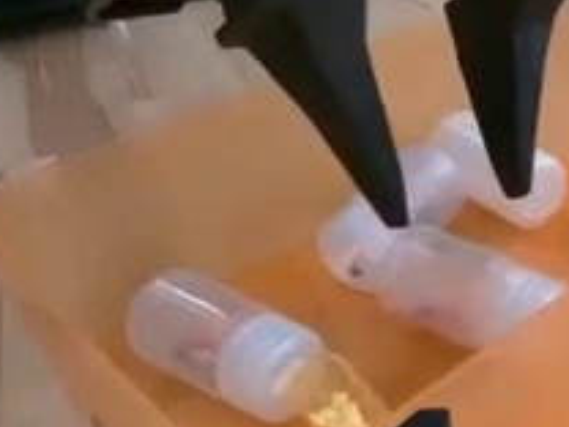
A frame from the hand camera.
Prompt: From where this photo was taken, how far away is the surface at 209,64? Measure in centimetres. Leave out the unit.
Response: 58.2

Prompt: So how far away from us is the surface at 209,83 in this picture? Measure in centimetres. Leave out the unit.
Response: 55.5

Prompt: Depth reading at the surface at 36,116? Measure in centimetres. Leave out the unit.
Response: 55.7

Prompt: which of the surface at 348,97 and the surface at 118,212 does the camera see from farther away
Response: surface at 118,212

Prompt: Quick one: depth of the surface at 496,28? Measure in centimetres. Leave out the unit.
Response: 27.9

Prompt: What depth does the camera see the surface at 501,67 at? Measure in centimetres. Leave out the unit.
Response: 27.7

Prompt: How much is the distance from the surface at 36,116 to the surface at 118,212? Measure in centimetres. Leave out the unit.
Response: 23.0

